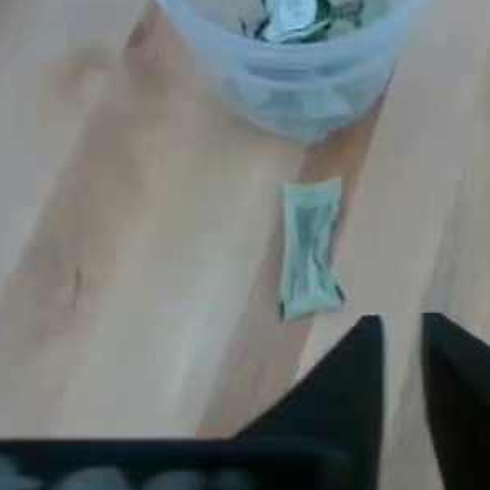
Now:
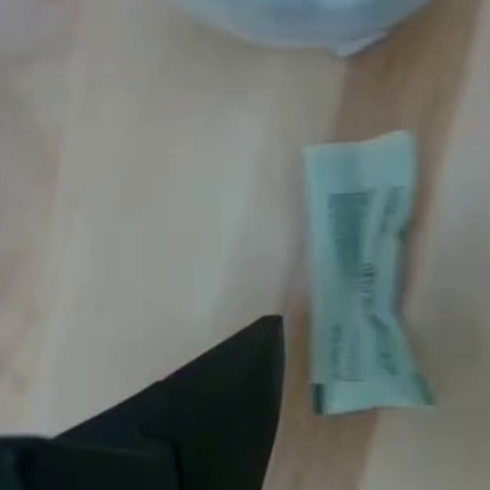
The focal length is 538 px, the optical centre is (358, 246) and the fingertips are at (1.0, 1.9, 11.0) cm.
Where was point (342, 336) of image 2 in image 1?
[297, 276]
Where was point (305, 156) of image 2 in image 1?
[284, 187]
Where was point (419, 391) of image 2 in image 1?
[337, 295]
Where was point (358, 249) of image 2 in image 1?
[310, 231]
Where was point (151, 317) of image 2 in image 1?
[188, 262]
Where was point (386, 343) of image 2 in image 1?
[321, 274]
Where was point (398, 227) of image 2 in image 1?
[330, 222]
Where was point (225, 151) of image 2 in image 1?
[242, 182]
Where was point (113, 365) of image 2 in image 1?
[161, 287]
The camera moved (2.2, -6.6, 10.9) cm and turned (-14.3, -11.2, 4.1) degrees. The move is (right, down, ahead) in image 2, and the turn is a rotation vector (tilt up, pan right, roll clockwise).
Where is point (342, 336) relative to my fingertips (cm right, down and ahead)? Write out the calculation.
In image 1: (297, 276)
Lens distortion: small
Corrected for the turn = (297, 276) rotated by (14.3, 11.2, -4.1) degrees = (400, 141)
Disparity in y = 141 - 336 = -195 px
Pixels from centre = 141 - 246 = -105 px
Depth = (focal length · move down - pixels from centre · move ahead) / disparity = (538 · (-6.6) - (-105) · 10.9) / (-195) = (-3550.8 - (-1144.5)) / (-195) = -2406.3 / (-195) = 12.3 cm
Right of the camera = (x - centre x) · depth / focal length = (342 - 358) · 12.3 / 538 = -0.4 cm
Down from the camera = (y - centre y) · depth / focal length = (336 - 246) · 12.3 / 538 = 2.1 cm
Offset = (right, down, depth) - fingertips = (-0.4, 2.1, 12.3) - (1.0, 1.9, 11.0) = (-1.4, 0.2, 1.3) cm
Between the fingers? maybe
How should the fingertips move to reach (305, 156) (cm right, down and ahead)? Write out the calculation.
In image 1: (284, 187)
Lens distortion: small
Corrected for the turn = (284, 187) rotated by (14.3, 11.2, -4.1) degrees = (380, 47)
Disparity in y = 47 - 156 = -109 px
Pixels from centre = 47 - 246 = -199 px
Depth = (focal length · move down - pixels from centre · move ahead) / disparity = (538 · (-6.6) - (-199) · 10.9) / (-109) = (-3550.8 - (-2169.1)) / (-109) = -1381.7 / (-109) = 12.7 cm
Right of the camera = (x - centre x) · depth / focal length = (305 - 358) · 12.7 / 538 = -1.3 cm
Down from the camera = (y - centre y) · depth / focal length = (156 - 246) · 12.7 / 538 = -2.1 cm
Offset = (right, down, depth) - fingertips = (-1.3, -2.1, 12.7) - (1.0, 1.9, 11.0) = (-2.3, -4.0, 1.7) cm
Between the fingers? no
